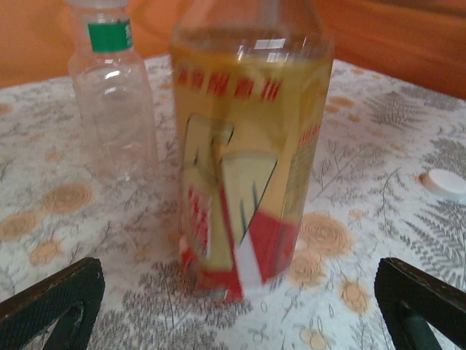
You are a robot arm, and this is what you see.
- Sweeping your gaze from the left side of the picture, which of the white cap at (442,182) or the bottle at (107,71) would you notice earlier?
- The bottle
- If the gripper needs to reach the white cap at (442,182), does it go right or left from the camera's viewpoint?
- Right
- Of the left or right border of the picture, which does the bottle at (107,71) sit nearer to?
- Left
